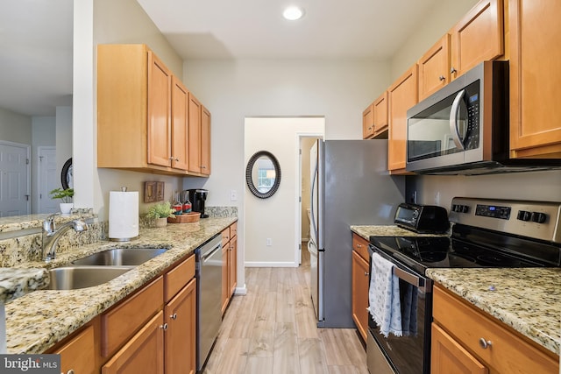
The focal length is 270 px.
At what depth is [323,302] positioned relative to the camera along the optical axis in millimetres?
2344

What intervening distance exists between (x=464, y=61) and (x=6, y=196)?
14.1 feet

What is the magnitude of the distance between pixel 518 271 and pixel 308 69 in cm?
268

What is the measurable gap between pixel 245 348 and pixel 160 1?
2.80 metres

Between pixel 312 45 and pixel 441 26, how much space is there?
3.81ft

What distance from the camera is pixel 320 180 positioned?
2328 mm

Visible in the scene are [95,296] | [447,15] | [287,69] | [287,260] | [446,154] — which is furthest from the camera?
[287,260]

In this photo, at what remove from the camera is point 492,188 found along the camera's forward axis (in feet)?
5.20

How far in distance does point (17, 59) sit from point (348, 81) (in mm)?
3355

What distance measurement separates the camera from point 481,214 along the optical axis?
158cm

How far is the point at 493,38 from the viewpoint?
1178 millimetres

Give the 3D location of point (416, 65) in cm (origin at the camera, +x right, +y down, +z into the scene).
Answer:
(96, -85, 187)

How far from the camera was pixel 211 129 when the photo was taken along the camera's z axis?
3115mm

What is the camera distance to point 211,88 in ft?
10.2

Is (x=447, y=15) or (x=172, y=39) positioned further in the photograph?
(x=172, y=39)

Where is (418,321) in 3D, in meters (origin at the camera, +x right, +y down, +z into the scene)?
(0.62, 0.60, 1.19)

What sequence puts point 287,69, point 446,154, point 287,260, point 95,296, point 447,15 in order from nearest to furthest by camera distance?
1. point 95,296
2. point 446,154
3. point 447,15
4. point 287,69
5. point 287,260

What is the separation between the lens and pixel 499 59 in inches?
46.4

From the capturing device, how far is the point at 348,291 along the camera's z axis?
92.0 inches

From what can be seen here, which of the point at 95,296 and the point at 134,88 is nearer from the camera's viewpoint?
the point at 95,296

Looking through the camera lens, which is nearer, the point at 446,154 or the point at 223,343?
the point at 446,154

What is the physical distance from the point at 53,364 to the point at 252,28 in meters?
2.65

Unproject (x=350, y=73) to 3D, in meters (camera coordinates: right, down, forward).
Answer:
(0.80, -1.31, 3.06)
